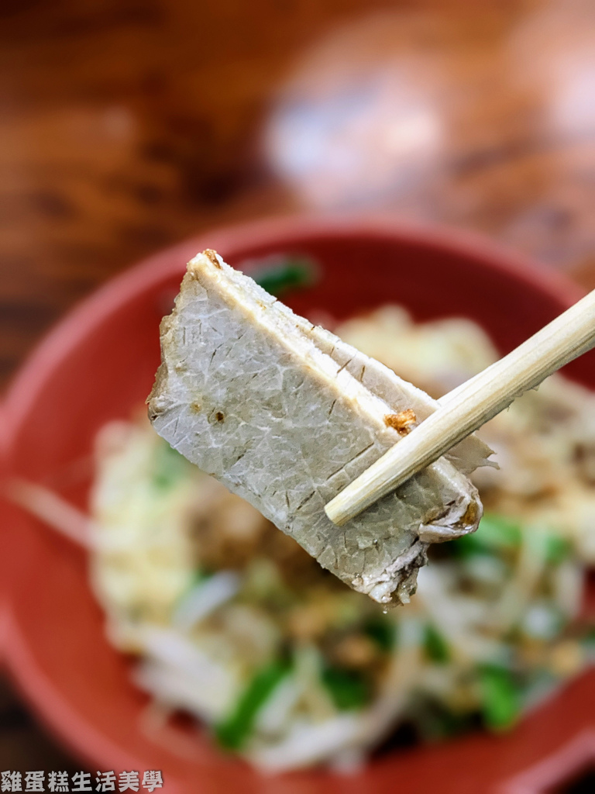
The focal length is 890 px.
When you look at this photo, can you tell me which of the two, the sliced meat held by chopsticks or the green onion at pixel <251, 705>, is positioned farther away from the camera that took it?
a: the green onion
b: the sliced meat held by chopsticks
a
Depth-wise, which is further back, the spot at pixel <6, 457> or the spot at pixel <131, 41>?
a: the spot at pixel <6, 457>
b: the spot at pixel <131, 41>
b
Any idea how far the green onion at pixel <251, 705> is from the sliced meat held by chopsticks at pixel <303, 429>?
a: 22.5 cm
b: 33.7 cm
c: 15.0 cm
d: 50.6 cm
c
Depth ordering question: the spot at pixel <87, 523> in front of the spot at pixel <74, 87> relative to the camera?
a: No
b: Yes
b
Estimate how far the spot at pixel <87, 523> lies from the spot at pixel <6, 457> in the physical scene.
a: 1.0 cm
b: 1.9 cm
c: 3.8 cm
c
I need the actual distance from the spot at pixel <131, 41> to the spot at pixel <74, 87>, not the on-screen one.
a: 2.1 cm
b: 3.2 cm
b
